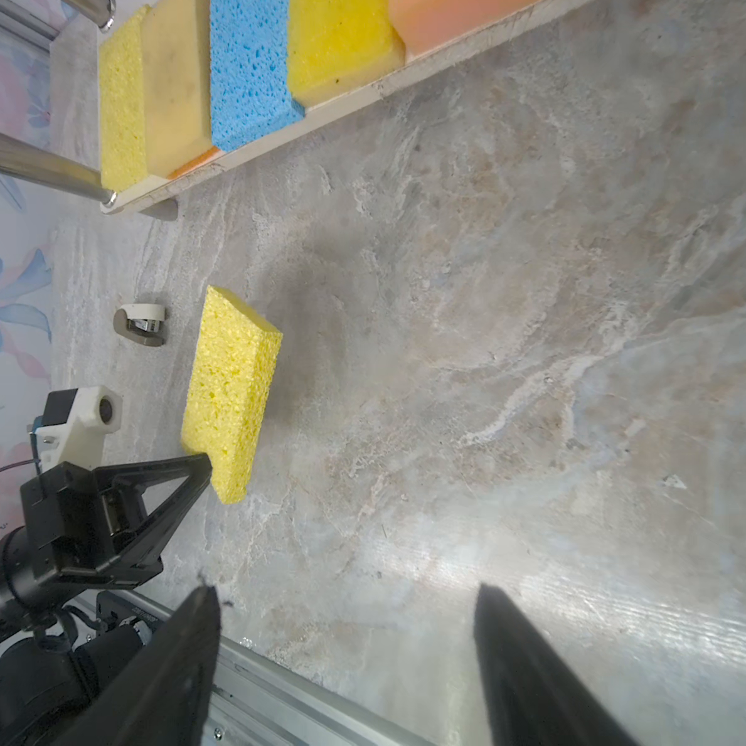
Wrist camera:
Question: Which way is the yellow sponge seen at (x=237, y=336) from the gripper, left or right?
Answer: Left.

Question: I want to know the distance between the gripper fingertips and the blue sponge seen at (x=254, y=106). Answer in centimetres. Spell it out.
Answer: Twenty-eight centimetres.

Question: What forward advance puts the fingertips level with the yellow sponge seen at (x=237, y=336)? Answer in centimetres. Spell it out.
Answer: Nineteen centimetres.

